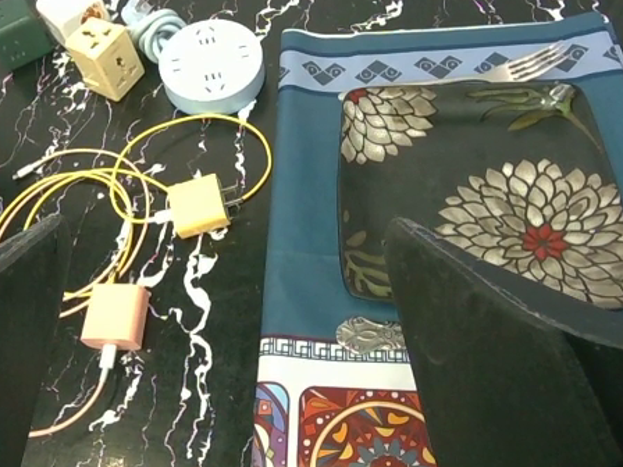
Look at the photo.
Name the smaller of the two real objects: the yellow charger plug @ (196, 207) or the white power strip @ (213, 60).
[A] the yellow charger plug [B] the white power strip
A
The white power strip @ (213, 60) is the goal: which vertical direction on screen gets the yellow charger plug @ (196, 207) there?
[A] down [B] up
B
